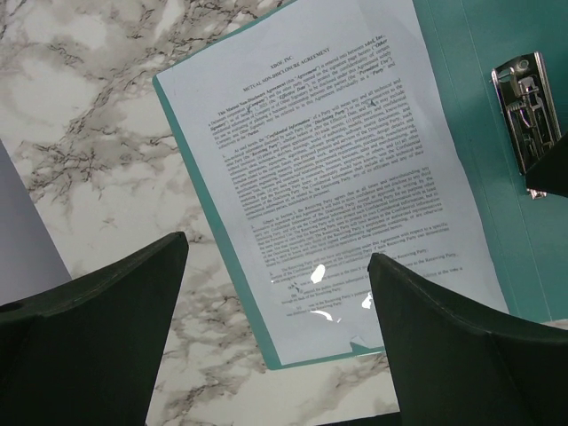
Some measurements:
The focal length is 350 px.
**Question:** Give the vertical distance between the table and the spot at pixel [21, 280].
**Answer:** about 30 millimeters

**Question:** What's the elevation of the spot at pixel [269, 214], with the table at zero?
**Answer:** about 0 millimeters

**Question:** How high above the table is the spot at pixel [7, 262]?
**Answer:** about 33 millimeters

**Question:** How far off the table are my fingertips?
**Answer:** about 159 millimeters

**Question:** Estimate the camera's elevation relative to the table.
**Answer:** about 293 millimeters

